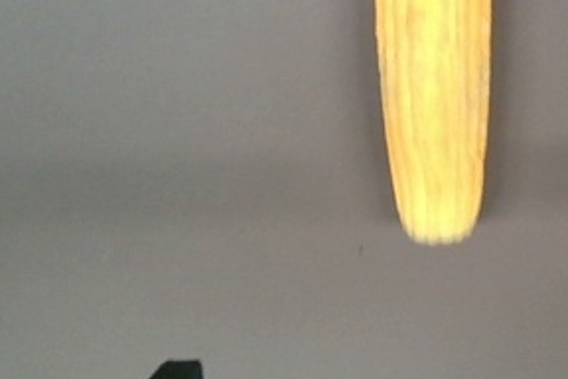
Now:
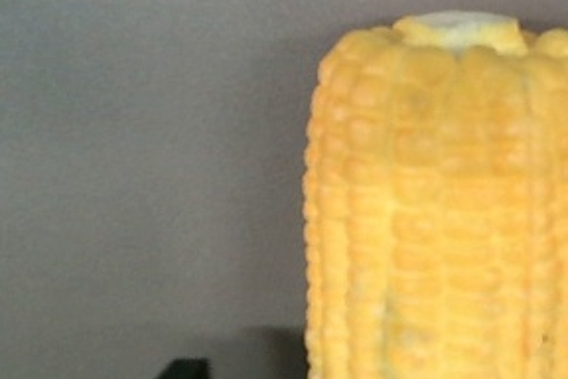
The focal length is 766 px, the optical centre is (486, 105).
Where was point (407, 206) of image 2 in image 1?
out of view
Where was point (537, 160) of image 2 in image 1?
out of view
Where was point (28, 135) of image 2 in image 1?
out of view
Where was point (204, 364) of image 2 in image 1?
on the gripper
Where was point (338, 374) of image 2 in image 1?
[391, 36]
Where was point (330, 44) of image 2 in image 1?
out of view
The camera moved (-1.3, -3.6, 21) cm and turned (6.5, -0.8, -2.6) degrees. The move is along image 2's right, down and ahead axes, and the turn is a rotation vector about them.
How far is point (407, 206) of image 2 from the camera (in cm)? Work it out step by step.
Same point in image 1: out of view, so can't triangulate
Depth by eye ≈ 10.8 cm
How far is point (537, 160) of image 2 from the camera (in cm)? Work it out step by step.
Same point in image 1: out of view, so can't triangulate
Depth by eye ≈ 11.1 cm
